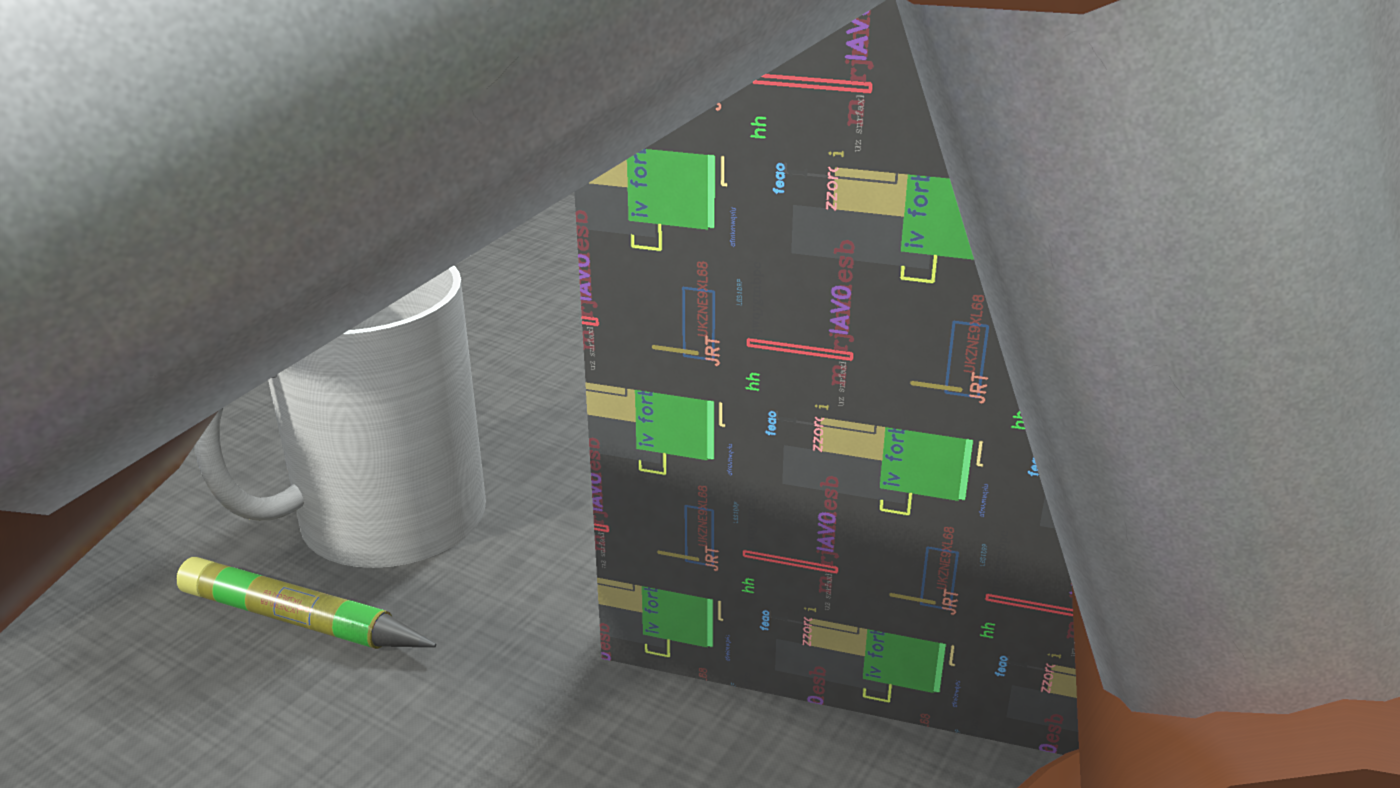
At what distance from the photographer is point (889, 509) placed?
40.2cm

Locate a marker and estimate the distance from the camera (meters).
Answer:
(296, 605), 0.485 meters

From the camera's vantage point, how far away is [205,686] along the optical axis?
46.4 centimetres

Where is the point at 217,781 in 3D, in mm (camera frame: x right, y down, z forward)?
(-170, 136, 424)

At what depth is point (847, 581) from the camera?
422 millimetres

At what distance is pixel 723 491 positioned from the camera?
418mm

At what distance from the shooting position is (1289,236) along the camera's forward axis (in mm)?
203

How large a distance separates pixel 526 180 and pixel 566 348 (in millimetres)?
551

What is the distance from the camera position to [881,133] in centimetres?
34.0

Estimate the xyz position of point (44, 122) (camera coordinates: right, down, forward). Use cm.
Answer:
(-6.1, -2.5, 11.2)

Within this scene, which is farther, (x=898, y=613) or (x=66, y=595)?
(x=66, y=595)

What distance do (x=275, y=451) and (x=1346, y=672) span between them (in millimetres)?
501

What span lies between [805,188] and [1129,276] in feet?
0.506

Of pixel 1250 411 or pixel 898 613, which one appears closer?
pixel 1250 411

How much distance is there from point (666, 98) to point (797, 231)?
0.678 ft

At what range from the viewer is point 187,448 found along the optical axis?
185mm

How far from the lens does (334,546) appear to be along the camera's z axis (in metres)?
0.525

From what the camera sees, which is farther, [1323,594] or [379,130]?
[1323,594]
